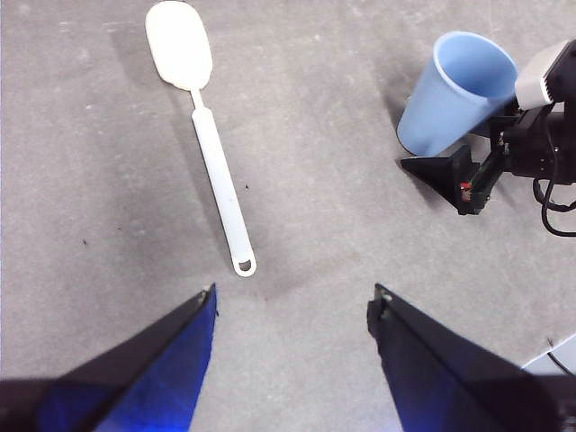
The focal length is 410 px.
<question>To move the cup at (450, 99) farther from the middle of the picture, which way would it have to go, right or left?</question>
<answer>right</answer>
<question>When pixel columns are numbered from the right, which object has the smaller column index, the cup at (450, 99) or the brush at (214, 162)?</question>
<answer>the cup</answer>
